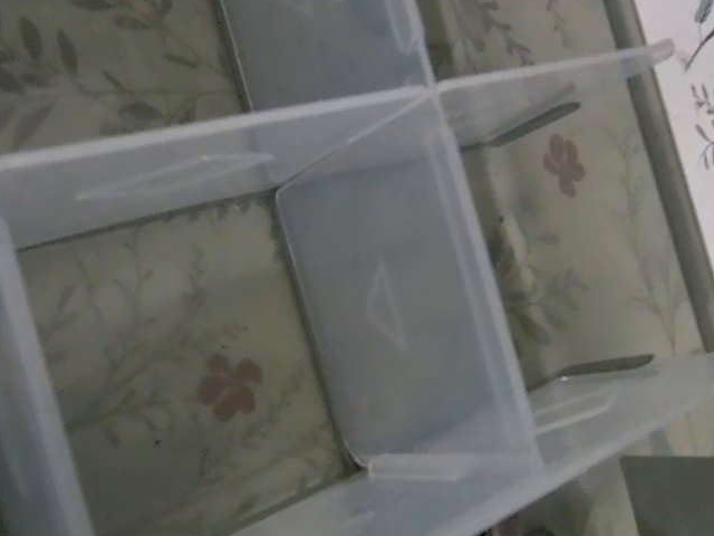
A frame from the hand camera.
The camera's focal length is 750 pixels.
Q1. Guess how far the point at x=253, y=461 is from the lens.
A) 5.3cm B) 27.1cm C) 15.8cm D) 9.2cm
A1. C

Q2. Need to know if the point at x=111, y=489 is further from the camera than the point at x=695, y=180.
A) Yes B) No
A2. B

Q3. How far does the point at x=328, y=470 lie from the point of view of this shot?
A) 33.4cm B) 16.7cm
A3. B

Q4. How far is the point at x=542, y=529 from where the picture was taken?
A) 33.3cm B) 20.0cm C) 55.4cm
A4. B

Q5. camera to the point at x=563, y=208 distance pls
A) 13.9cm B) 20.3cm
A5. B

